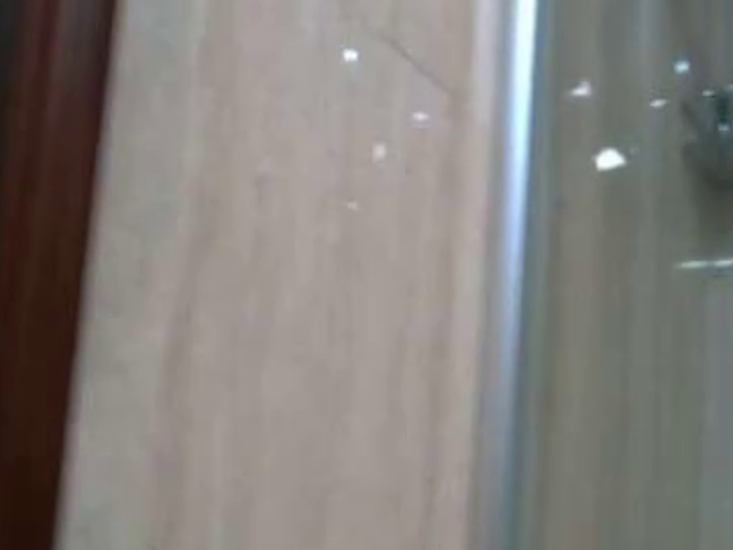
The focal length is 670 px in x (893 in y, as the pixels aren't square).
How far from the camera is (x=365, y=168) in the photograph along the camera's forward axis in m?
0.647

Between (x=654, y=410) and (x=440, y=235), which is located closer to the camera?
(x=440, y=235)

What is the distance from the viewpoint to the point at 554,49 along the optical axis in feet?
2.944

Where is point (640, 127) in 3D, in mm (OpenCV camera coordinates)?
(411, -166, 1117)

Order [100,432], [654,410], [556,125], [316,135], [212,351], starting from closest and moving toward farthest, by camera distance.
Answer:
[100,432]
[212,351]
[316,135]
[556,125]
[654,410]

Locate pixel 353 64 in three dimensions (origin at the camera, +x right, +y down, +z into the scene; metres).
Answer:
(-0.016, -0.143, 0.633)

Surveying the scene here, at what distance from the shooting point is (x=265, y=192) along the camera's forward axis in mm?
562

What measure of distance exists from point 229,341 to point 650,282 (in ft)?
2.761

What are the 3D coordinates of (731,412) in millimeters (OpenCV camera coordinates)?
(660, 193, 1313)

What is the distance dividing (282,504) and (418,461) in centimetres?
18.4

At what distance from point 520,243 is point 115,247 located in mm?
479

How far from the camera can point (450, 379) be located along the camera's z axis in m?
0.738

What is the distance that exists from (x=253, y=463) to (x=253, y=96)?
0.729 ft

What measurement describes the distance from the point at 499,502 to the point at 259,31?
0.448 metres

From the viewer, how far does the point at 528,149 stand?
80.9cm

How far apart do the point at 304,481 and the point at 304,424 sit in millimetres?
37

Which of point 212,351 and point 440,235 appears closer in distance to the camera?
point 212,351

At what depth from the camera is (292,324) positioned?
573 mm

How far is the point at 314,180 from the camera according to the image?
60.1 cm

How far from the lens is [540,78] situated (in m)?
0.835

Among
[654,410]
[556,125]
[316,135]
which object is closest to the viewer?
[316,135]

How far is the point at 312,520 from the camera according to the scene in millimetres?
574

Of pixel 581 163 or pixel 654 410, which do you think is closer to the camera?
pixel 581 163
